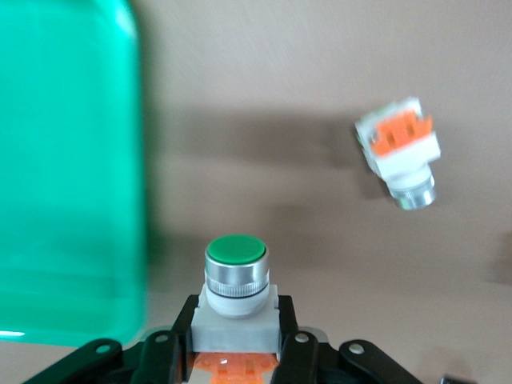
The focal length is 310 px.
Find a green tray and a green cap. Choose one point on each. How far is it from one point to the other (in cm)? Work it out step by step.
Green tray: pixel (74, 248), depth ≈ 24.3 cm
Green cap: pixel (232, 250), depth ≈ 12.7 cm
Difference across the image ≈ 13.7 cm
Depth difference = 24.3 - 12.7 = 11.6 cm
Total distance = √(difference across the image² + depth difference²) = √(13.7² + 11.6²) = 18.0 cm
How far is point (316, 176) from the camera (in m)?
0.218
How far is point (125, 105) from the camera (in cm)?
17.4
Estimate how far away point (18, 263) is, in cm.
25.0
